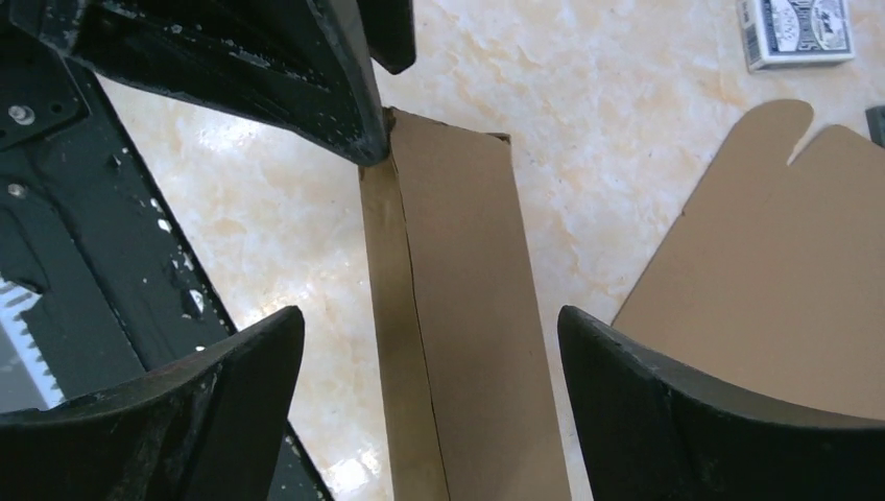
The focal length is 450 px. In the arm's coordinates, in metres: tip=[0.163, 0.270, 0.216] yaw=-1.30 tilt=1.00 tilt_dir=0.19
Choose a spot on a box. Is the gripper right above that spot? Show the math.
Box: at (797, 30)
Going straight down, the gripper lands at: (430, 315)
Gap right in the picture ≈ 0.336 m
Gap up in the picture ≈ 0.243 m
Picture right, in the arm's axes = (cos(yaw), sin(yaw)) = (cos(-1.30), sin(-1.30)) = (0.267, -0.964)
Picture up, in the arm's axes = (-sin(yaw), cos(yaw)) = (0.964, 0.267)
Move = gap right × picture right + gap up × picture up = 0.336 × (0.267, -0.964) + 0.243 × (0.964, 0.267) = (0.324, -0.259) m
Target = tip + move = (0.163, 0.270) + (0.324, -0.259) = (0.487, 0.011) m
Distance to move = √(0.324² + (-0.259)²) = 0.415 m
Lined up (within 0.02 m)? 0.415 ≥ 0.02, so no
